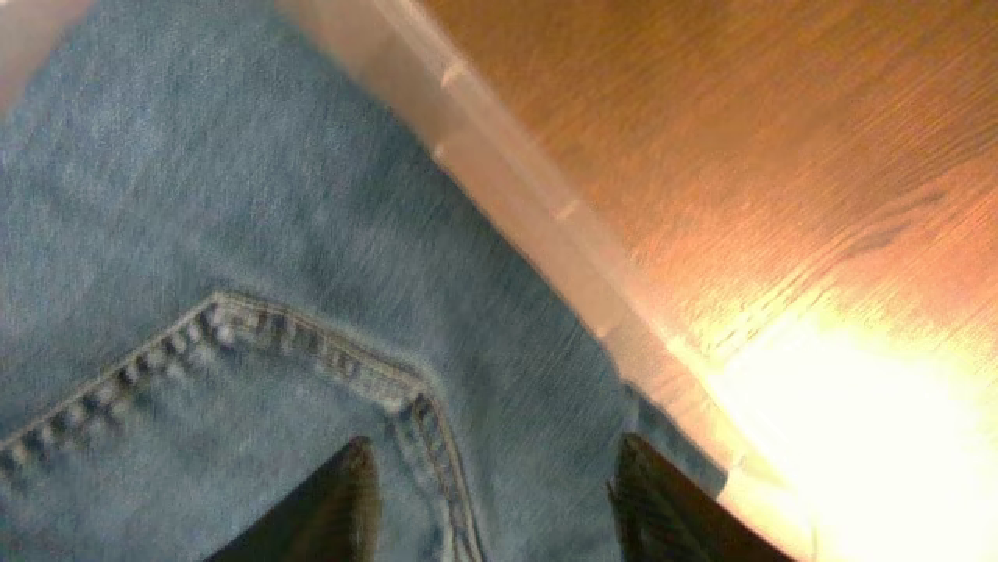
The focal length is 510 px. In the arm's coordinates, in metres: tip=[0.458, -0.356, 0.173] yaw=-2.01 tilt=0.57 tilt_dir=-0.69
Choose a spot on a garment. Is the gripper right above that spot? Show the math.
Garment: at (272, 302)
Where the gripper would land: (446, 377)
Error right in the image ≈ -0.087 m
Error up in the image ≈ 0.037 m
Image right, in the arm's axes = (cos(yaw), sin(yaw)) = (cos(-2.01), sin(-2.01)) = (-0.425, -0.905)
Image up, in the arm's axes = (-sin(yaw), cos(yaw)) = (0.905, -0.425)
Move = error right × image right + error up × image up = -0.087 × (-0.425, -0.905) + 0.037 × (0.905, -0.425) = (0.070, 0.063) m
Goal = tip + move = (0.458, -0.356) + (0.070, 0.063) = (0.528, -0.293) m
Length of the move = √(0.070² + 0.063²) = 0.094 m
Lined up (within 0.02 m)? 0.094 ≥ 0.02, so no
